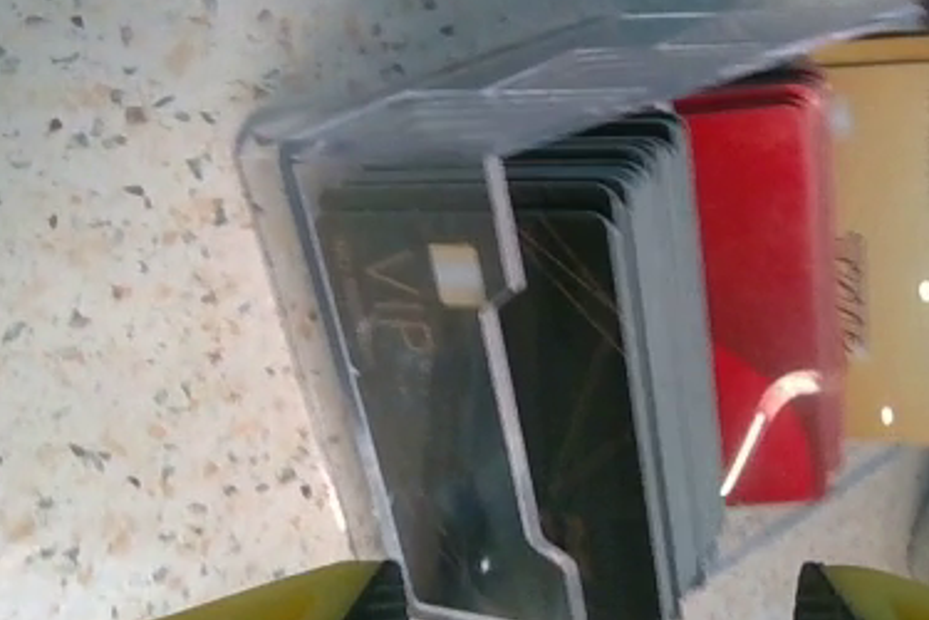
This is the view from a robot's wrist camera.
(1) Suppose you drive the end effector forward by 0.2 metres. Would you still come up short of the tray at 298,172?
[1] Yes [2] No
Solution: 2
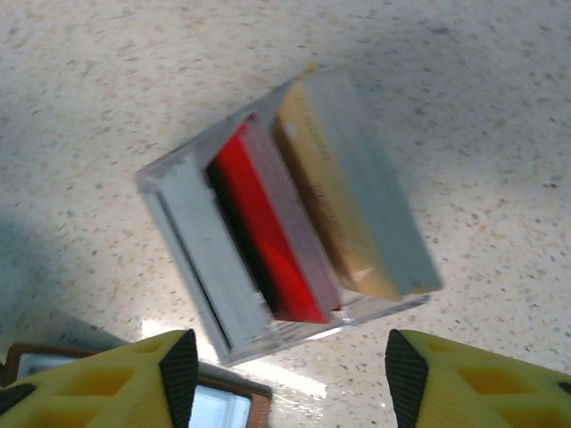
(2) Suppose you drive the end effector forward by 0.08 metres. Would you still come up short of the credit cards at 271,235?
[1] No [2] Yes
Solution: 1
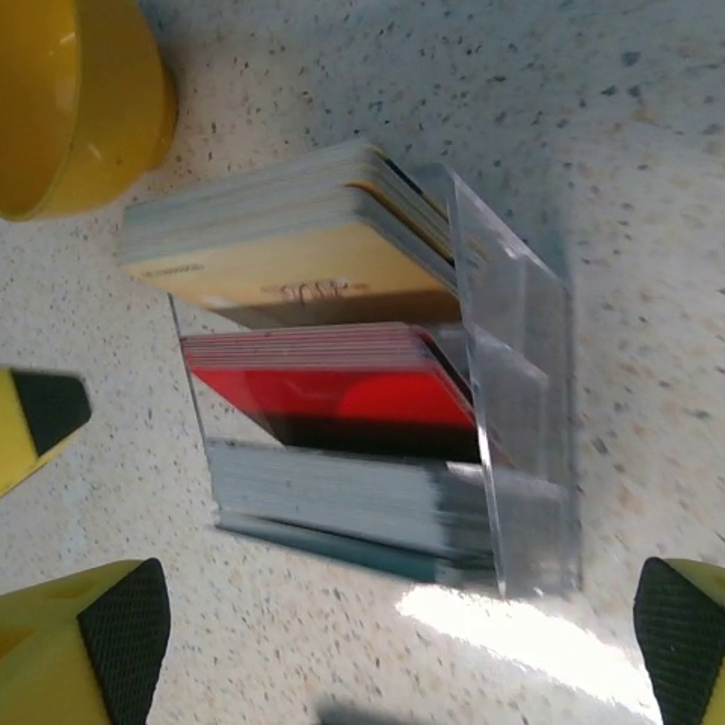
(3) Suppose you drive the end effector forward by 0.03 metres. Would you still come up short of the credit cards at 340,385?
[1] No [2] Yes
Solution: 2
